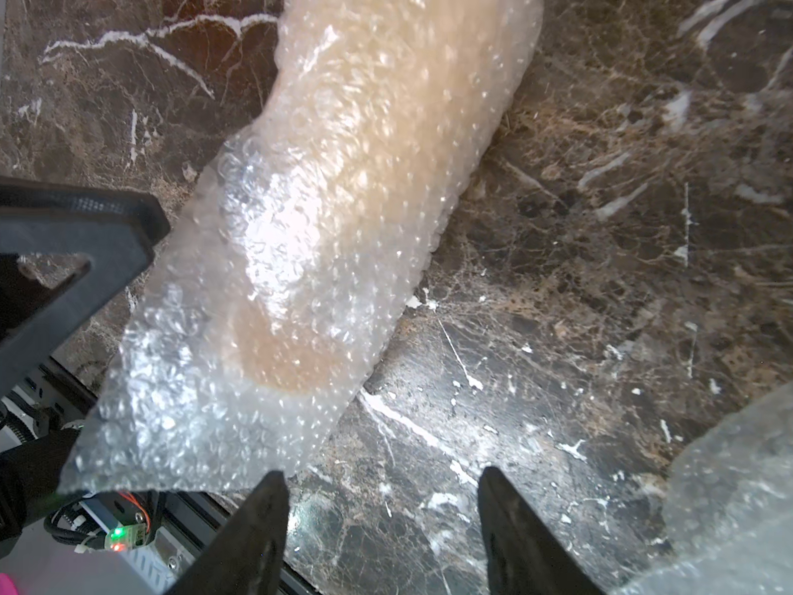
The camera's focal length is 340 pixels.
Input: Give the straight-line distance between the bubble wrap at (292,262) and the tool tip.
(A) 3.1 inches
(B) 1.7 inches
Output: (A) 3.1 inches
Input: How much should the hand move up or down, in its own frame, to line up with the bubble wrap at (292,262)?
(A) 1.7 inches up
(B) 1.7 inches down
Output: (A) 1.7 inches up
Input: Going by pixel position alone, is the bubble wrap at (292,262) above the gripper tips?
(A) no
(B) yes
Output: (B) yes
